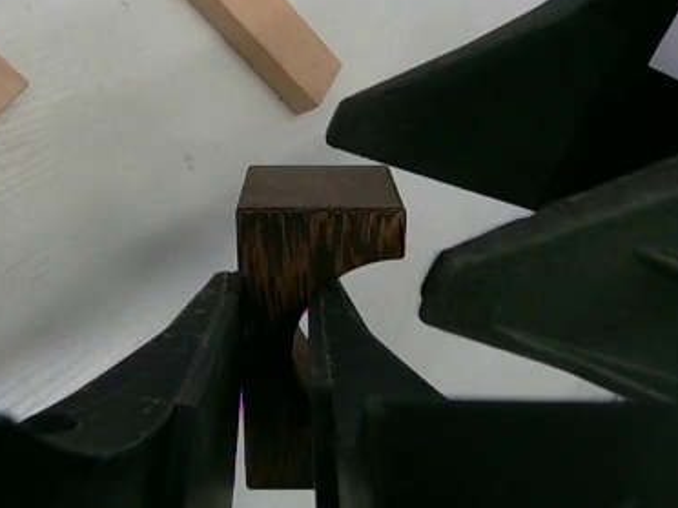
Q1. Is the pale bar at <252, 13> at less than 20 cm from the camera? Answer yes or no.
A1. No.

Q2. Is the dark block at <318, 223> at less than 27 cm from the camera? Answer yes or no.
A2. Yes.

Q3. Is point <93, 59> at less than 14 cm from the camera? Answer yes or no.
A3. No.

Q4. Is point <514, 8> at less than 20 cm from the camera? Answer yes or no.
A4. No.

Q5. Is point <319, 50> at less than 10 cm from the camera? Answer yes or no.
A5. No.

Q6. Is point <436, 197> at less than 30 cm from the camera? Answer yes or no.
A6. No.

